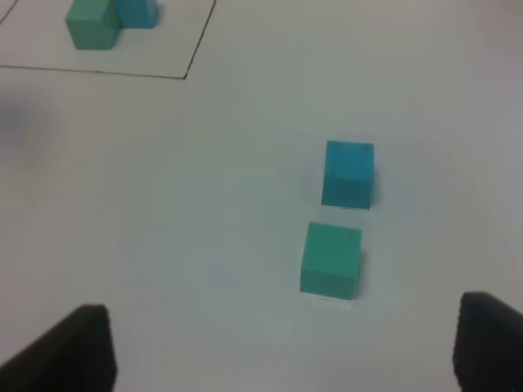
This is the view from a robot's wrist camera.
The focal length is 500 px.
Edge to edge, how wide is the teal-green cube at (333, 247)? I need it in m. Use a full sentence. The estimated width of the teal-green cube at (333, 247) is 0.040 metres.
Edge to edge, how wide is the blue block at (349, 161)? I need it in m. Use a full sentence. The estimated width of the blue block at (349, 161) is 0.040 metres.
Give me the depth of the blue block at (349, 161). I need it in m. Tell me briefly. The depth of the blue block at (349, 161) is 0.412 metres.
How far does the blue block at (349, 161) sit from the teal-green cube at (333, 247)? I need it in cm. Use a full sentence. The Euclidean distance from the teal-green cube at (333, 247) to the blue block at (349, 161) measures 8.4 centimetres.
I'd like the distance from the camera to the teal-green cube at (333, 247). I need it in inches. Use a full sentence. The estimated depth of the teal-green cube at (333, 247) from the camera is 14.4 inches.
